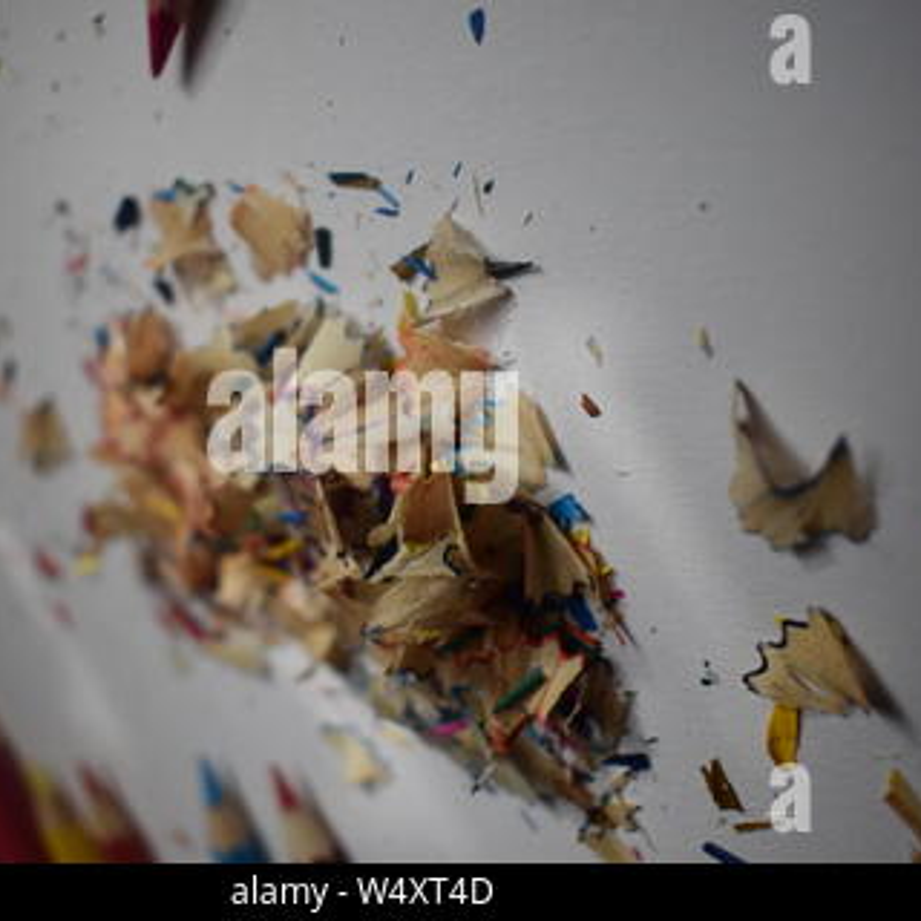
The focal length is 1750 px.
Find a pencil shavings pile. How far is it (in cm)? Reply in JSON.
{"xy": [364, 536], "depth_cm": 26.5}
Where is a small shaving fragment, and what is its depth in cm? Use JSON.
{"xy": [790, 487], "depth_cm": 22.2}
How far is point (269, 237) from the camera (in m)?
0.273
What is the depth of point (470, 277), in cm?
24.8
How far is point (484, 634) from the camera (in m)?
0.258
